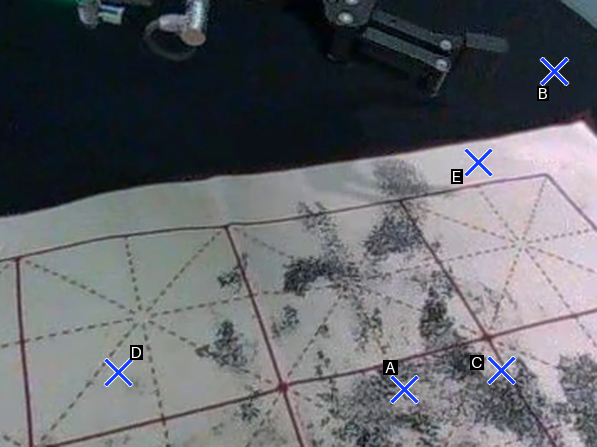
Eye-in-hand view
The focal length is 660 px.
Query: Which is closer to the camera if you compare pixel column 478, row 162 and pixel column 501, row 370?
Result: pixel column 501, row 370
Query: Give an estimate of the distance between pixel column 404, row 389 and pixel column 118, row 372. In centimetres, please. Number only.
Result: 11.9
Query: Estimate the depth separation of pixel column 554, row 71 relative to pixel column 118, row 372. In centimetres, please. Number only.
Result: 20.9
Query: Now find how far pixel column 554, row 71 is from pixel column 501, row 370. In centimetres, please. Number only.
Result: 28.4
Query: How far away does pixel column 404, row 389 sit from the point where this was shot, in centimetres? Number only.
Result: 27.6
